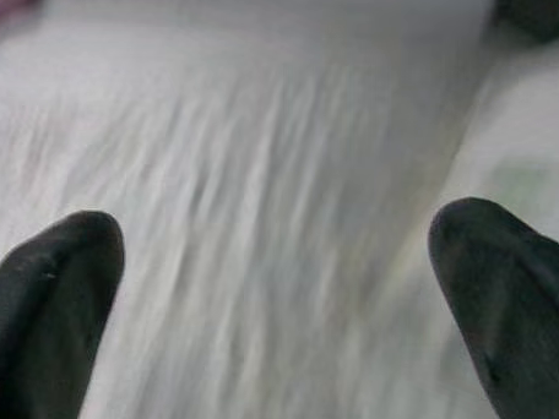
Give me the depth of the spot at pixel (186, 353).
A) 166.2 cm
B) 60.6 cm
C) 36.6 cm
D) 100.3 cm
C

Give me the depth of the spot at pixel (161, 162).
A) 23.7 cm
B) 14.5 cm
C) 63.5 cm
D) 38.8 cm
C

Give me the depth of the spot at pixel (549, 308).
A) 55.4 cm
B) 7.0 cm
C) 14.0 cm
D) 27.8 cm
B

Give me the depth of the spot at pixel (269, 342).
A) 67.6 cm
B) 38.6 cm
B

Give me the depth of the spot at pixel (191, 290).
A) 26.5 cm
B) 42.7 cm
B

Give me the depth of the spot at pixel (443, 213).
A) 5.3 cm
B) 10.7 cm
B

